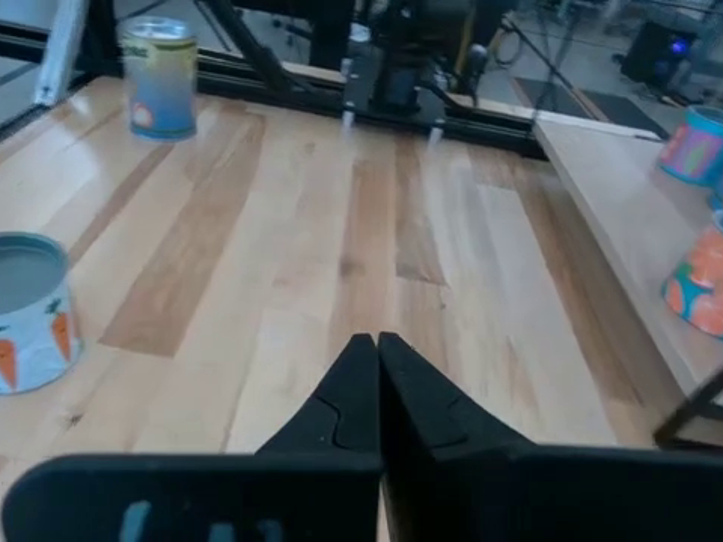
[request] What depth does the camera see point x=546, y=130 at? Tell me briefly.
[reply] Depth: 22.8 in.
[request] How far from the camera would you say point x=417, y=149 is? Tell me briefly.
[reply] That's 23.0 in.
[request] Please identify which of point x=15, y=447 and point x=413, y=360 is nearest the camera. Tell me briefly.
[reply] Point x=413, y=360 is nearer.
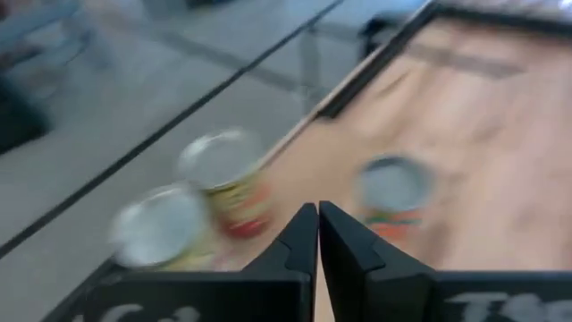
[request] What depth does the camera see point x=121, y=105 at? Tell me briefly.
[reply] Depth: 78.7 in.
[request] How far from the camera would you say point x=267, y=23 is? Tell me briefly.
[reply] That's 100.7 in.
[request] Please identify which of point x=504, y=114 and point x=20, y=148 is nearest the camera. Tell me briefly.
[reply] Point x=504, y=114 is nearer.
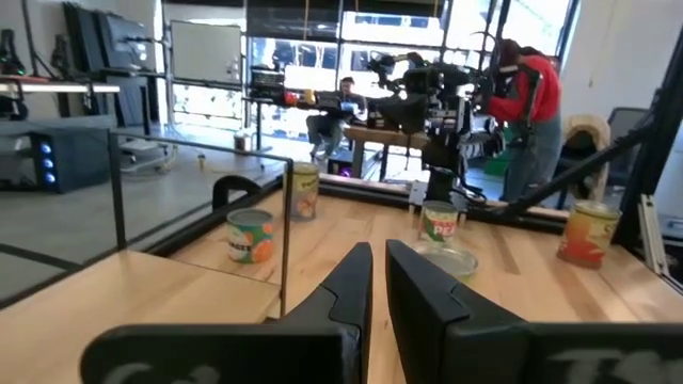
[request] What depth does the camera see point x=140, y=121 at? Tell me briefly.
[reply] Depth: 153.8 in.
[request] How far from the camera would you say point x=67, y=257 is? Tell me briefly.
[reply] That's 77.2 in.
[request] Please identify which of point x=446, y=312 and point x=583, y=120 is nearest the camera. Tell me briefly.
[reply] Point x=446, y=312 is nearer.
